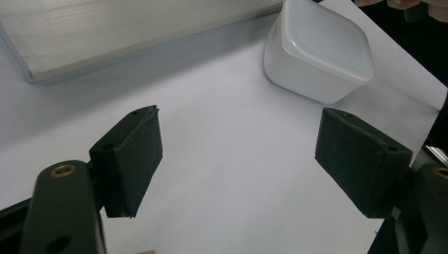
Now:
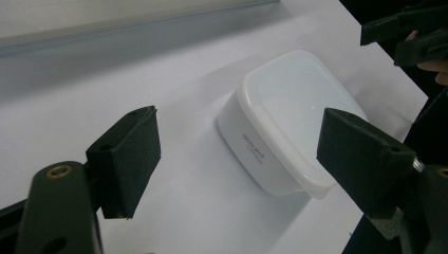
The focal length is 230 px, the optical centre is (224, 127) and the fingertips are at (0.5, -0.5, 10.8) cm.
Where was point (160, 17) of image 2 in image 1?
[185, 34]
